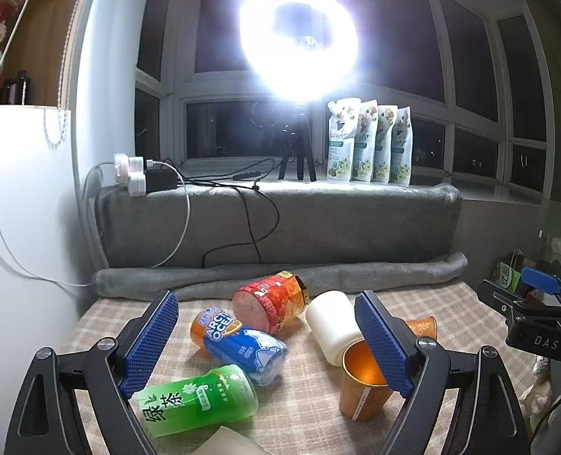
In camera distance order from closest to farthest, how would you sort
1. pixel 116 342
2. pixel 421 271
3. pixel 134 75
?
pixel 116 342, pixel 421 271, pixel 134 75

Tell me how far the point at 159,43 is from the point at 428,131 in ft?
5.089

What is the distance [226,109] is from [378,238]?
38.16 inches

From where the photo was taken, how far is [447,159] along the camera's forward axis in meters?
1.254

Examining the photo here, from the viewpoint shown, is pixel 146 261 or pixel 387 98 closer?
pixel 146 261

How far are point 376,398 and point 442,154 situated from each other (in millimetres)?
1564

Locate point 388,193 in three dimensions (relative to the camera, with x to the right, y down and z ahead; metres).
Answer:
(0.222, -0.069, 0.468)

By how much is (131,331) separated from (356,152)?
660 millimetres

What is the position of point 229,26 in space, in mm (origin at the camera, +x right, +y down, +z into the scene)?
(-241, -1018, 919)

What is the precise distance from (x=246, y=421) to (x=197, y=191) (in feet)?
1.229

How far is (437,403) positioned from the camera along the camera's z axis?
44mm

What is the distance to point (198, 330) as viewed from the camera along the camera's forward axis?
0.957 feet

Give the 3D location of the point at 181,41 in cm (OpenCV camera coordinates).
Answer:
(-47.0, -91.5, 87.7)

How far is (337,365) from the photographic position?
0.926 ft

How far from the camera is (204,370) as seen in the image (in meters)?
0.280

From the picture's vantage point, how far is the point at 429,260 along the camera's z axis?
1.713 ft

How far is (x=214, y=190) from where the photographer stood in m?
0.432

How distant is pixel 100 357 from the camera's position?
5.5 centimetres

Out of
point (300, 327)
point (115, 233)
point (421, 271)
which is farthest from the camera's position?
point (421, 271)

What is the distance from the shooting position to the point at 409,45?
1036 mm

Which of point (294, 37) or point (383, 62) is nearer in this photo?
point (294, 37)

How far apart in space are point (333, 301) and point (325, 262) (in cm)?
16.2

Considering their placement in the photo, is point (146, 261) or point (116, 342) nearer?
point (116, 342)
